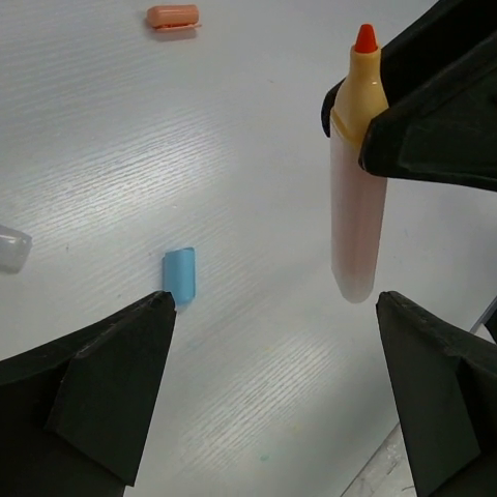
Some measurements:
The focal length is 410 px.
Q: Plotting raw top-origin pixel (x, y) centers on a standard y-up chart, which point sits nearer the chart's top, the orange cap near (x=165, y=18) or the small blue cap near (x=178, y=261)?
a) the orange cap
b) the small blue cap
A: b)
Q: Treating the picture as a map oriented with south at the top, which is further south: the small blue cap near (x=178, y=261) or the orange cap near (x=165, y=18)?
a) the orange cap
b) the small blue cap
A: a)
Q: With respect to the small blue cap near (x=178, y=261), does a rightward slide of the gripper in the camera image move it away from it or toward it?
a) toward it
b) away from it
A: b)
